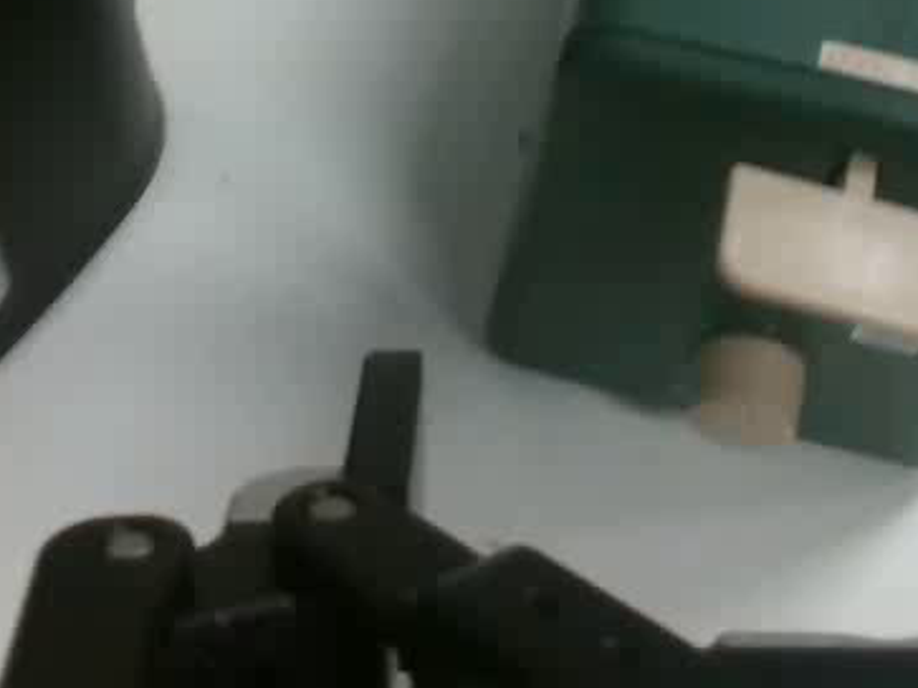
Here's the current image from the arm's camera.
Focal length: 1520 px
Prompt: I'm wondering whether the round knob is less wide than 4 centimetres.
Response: yes

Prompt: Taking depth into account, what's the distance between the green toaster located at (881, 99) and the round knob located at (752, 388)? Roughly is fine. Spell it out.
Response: ten centimetres

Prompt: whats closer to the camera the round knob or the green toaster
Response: the green toaster

